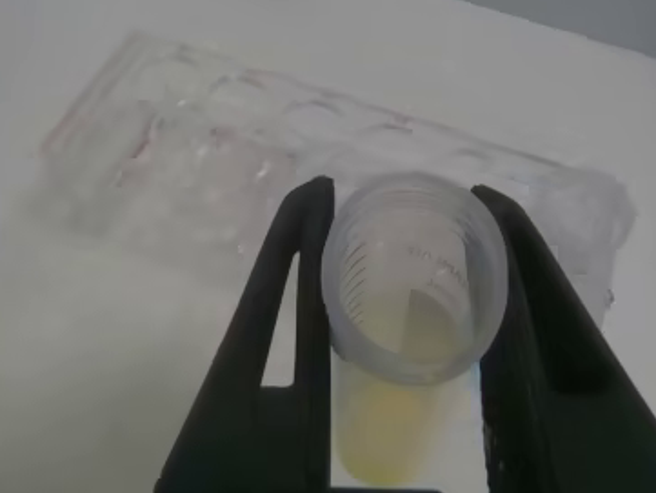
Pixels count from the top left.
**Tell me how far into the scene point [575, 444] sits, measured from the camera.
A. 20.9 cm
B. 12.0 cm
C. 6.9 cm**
C.

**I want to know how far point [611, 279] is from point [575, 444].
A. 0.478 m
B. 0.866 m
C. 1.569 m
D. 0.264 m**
D.

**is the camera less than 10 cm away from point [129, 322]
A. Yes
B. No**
B.

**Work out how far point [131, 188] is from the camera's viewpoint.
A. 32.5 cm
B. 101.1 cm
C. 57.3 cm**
A.

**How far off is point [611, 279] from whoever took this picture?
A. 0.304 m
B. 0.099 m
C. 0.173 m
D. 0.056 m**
A.

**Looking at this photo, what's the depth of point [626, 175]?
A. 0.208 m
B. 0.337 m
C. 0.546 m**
B.

